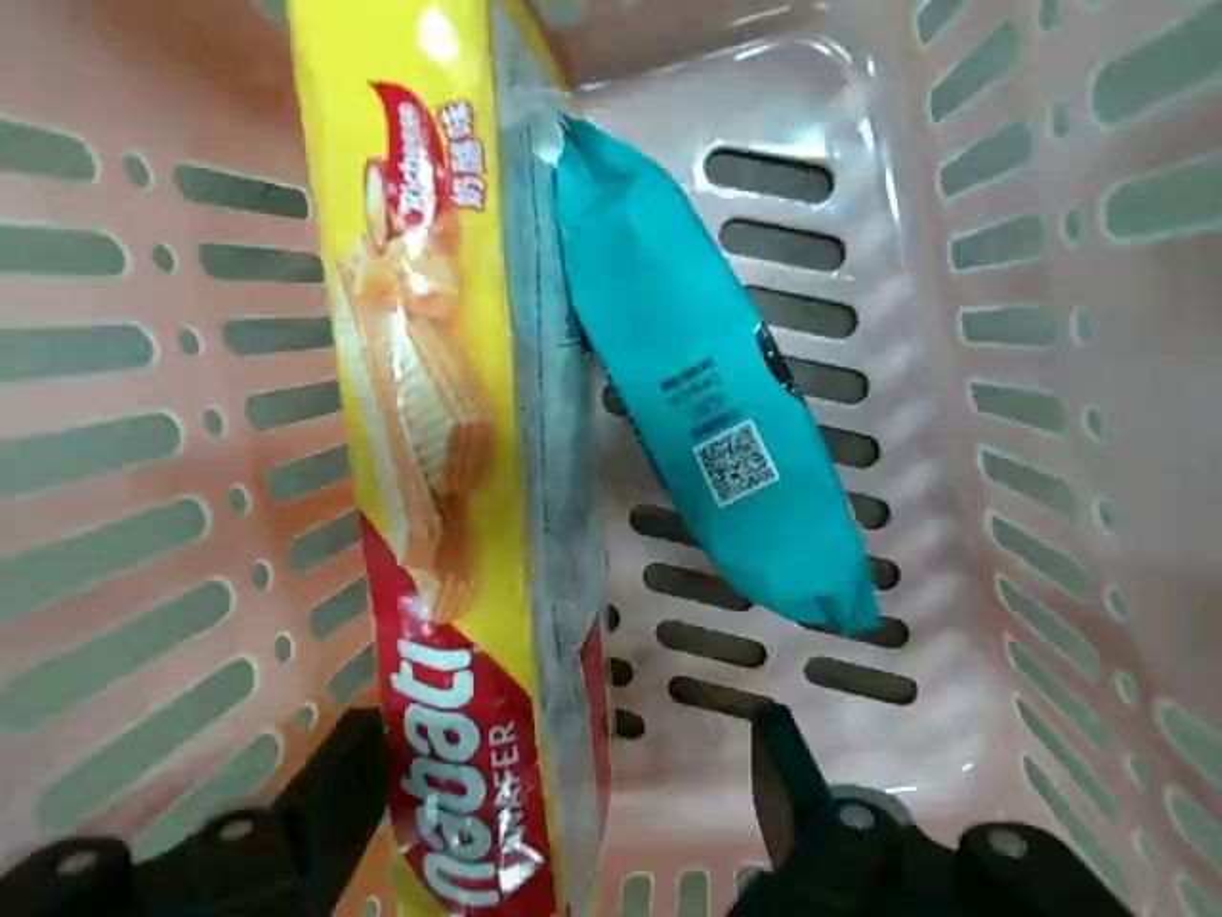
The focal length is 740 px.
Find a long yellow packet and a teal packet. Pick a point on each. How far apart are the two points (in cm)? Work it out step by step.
Long yellow packet: at (434, 100), depth ~ 11.0 cm
Teal packet: at (680, 339), depth ~ 15.8 cm
Difference in the image plane ~ 5.0 cm
Depth difference = 15.8 - 11.0 = 4.8 cm
Distance = sqrt(difference in the image plane**2 + depth difference**2) = sqrt(5.0**2 + 4.8**2) = 6.9 cm
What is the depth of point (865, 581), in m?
0.16
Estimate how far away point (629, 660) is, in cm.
22.6
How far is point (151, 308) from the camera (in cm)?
13.9
